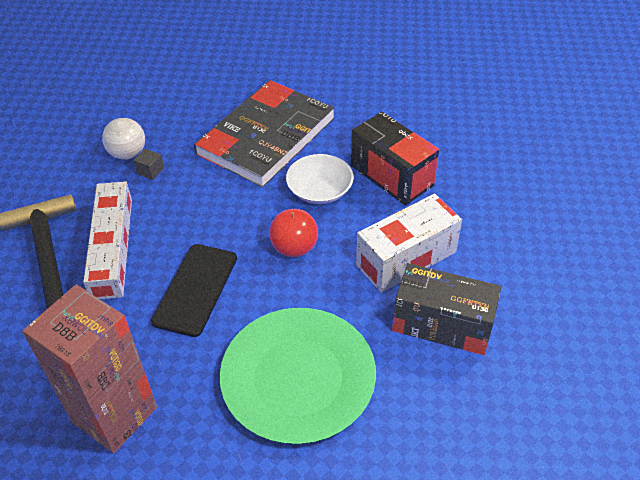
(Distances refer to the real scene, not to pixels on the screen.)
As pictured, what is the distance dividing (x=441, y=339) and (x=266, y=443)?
26.1 centimetres

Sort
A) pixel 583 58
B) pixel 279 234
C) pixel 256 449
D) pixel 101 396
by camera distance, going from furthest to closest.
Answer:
pixel 583 58 > pixel 279 234 > pixel 256 449 > pixel 101 396

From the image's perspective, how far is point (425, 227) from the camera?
3.347 feet

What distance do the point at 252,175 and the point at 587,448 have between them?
2.032ft

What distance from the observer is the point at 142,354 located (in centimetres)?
97.6

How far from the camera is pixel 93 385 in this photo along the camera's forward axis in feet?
2.580

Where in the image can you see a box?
[407,241]

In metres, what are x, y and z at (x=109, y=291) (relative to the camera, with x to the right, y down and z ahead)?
(-0.288, 0.070, 1.025)

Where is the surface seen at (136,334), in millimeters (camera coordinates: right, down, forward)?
(-244, 126, 996)

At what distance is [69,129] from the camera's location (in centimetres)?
127.5

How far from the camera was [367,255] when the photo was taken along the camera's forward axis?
102.0 cm

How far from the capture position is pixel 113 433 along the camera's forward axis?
33.98 inches

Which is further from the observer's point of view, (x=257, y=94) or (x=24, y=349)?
(x=257, y=94)

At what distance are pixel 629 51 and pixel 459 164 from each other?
1.532 ft

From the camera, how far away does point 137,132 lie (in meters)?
1.188

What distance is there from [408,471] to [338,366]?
0.160m

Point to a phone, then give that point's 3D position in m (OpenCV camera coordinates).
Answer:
(194, 290), at (-0.173, 0.070, 1.033)

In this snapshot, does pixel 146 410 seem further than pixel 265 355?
No

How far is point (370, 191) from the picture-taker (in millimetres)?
1167
